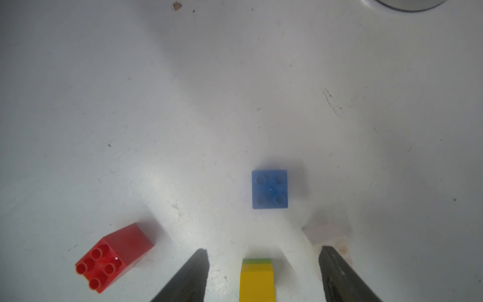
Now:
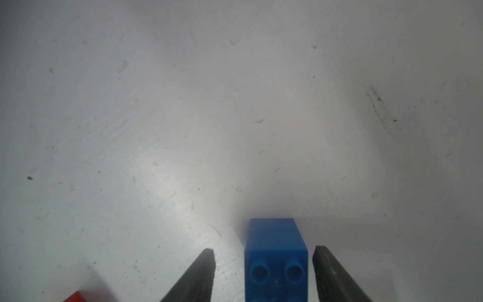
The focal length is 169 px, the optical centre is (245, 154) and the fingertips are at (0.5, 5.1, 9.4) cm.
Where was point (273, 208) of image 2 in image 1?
[267, 163]
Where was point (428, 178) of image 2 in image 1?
[363, 143]
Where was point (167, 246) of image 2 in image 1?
[198, 189]
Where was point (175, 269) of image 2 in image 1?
[202, 206]
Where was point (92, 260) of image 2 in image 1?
[146, 200]
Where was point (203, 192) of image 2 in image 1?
[222, 153]
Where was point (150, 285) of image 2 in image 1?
[186, 217]
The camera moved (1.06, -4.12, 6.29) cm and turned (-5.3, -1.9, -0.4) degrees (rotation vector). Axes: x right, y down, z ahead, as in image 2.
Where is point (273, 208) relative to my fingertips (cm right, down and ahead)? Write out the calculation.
Same point in image 1: (267, 163)
Lens distortion: small
With the camera's turn undone = (267, 163) rotated by (5.3, 1.9, 0.4) degrees = (273, 148)
Parallax in y = 148 - 208 = -60 px
Pixels from centre = 148 - 154 = -6 px
Depth = (focal length * move down - pixels from centre * move ahead) / parallax = (169 * (-4.12) - (-6) * 6.29) / (-60) = (-696.28 - (-37.74)) / (-60) = -658.54 / (-60) = 11.0 cm
Right of the camera ~ 1.8 cm
Down from the camera ~ 3.3 cm
Offset = (right, down, depth) - fingertips = (1.8, 3.3, 11.0) - (0.5, 5.1, 9.4) = (1.3, -1.8, 1.6) cm
Would the fingertips close on that exact spot? no
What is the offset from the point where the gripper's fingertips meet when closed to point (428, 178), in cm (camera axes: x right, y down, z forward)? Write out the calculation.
Same point in image 1: (363, 143)
Lens distortion: small
With the camera's turn undone = (363, 143) rotated by (5.3, 1.9, 0.4) degrees = (373, 128)
Parallax in x = 373 - 428 = -55 px
Pixels from centre = 373 - 245 = 128 px
Depth = (focal length * move right - pixels from centre * move ahead) / parallax = (169 * 1.06 - 128 * 6.29) / (-55) = (179.14 - 805.12) / (-55) = -625.98 / (-55) = 11.4 cm
Right of the camera = (x - centre x) * depth / focal length = (428 - 245) * 11.4 / 169 = 12.3 cm
Down from the camera = (y - centre y) * depth / focal length = (178 - 154) * 11.4 / 169 = 1.6 cm
Offset = (right, down, depth) - fingertips = (12.3, 1.6, 11.4) - (0.5, 5.1, 9.4) = (11.8, -3.5, 2.0) cm
Would the fingertips close on that exact spot? no
